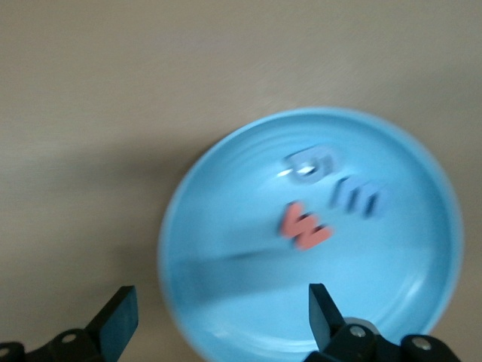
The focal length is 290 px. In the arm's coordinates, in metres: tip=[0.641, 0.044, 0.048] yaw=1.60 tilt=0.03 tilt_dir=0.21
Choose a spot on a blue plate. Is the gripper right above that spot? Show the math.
Blue plate: at (225, 225)
Where the gripper would land: (226, 255)
Gap right in the picture ≈ 0.000 m
Gap up in the picture ≈ 0.022 m
Picture right, in the arm's axes = (cos(yaw), sin(yaw)) = (cos(1.60), sin(1.60)) = (-0.029, 1.000)
Picture up, in the arm's axes = (-sin(yaw), cos(yaw)) = (-1.000, -0.029)
Move = gap right × picture right + gap up × picture up = 0.000 × (-0.029, 1.000) + 0.022 × (-1.000, -0.029) = (-0.022, -0.001) m
Target = tip + move = (0.641, 0.044) + (-0.022, -0.001) = (0.619, 0.043) m
Length of the move = √((-0.022)² + (-0.001)²) = 0.022 m
Lined up (within 0.02 m)? 0.022 ≥ 0.02, so no
